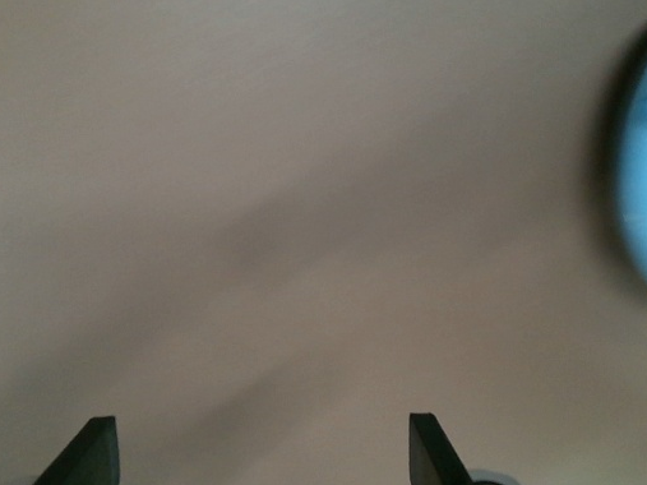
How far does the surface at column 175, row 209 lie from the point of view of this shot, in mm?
227mm
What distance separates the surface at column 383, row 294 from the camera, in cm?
26.6cm
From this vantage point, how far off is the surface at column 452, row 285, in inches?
10.9in
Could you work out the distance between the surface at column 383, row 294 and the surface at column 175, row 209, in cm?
11.6cm
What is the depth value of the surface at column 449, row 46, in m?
0.246m
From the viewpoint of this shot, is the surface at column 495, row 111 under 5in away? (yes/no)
no
